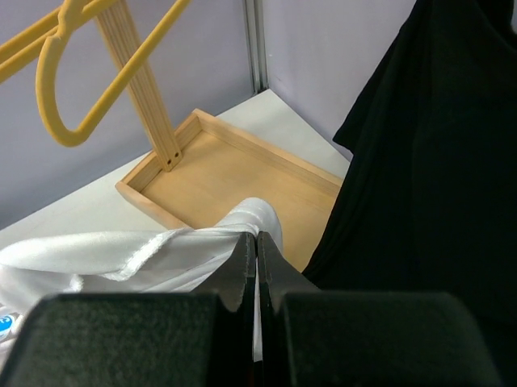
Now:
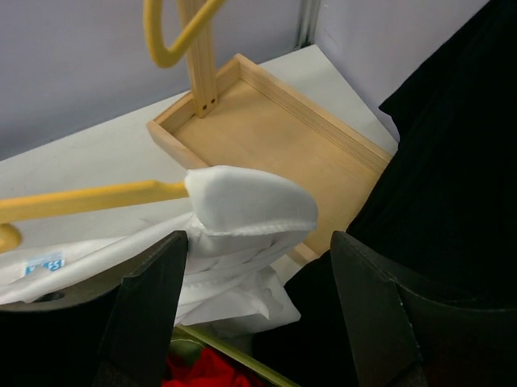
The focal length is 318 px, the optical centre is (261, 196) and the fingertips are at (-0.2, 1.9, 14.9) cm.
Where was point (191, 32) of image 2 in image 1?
[96, 112]
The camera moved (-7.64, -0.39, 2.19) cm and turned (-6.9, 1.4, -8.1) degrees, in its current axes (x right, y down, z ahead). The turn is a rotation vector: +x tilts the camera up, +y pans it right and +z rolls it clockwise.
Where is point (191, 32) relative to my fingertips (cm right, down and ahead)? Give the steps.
In image 1: (96, 112)
Lens distortion: small
With the camera's turn undone = (96, 112) rotated by (6.9, -1.4, 8.1) degrees = (95, 43)
Shift in x = 95 - 191 = -96 px
Pixels from centre = 95 - 261 = -166 px
Depth = (focal length * move right - pixels from centre * move ahead) / shift = (318 * (-7.64) - (-166) * 2.19) / (-96) = (-2429.52 - (-363.54)) / (-96) = -2065.98 / (-96) = 21.5 cm
Right of the camera ~ -4.9 cm
Down from the camera ~ -11.2 cm
Offset = (right, down, depth) - fingertips = (-4.9, -11.2, 21.5) - (-0.2, 1.9, 14.9) = (-4.7, -13.1, 6.6) cm
Between the fingers? no
